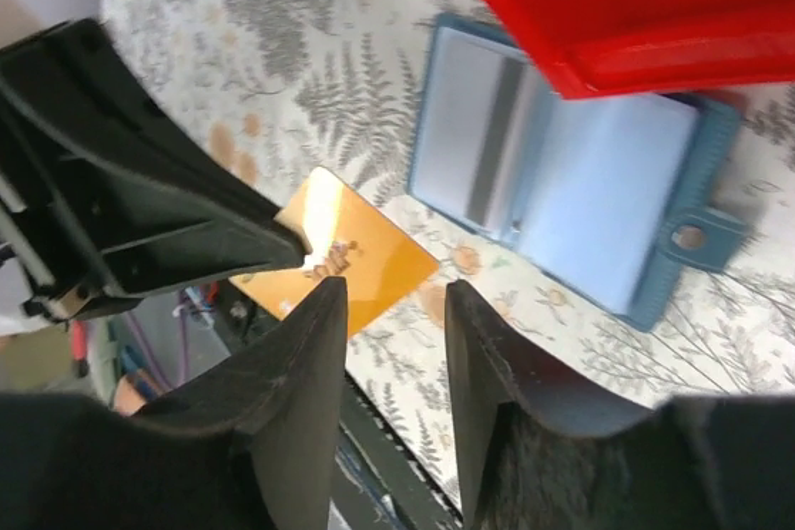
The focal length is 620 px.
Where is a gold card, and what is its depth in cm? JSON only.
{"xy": [361, 250], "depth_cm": 21.8}
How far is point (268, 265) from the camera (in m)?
0.231
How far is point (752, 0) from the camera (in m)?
0.216
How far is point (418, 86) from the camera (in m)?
0.343
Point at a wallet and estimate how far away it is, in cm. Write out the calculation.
Location: (576, 178)
Edge pixels: (417, 129), (744, 237)
Apparent size = sqrt((744 - 417)**2 + (237 - 129)**2) = 344 px
Physical size ~ 16.5 cm
Depth = focal length * physical size / apparent size = 620 * 16.5 / 344 = 29.7 cm
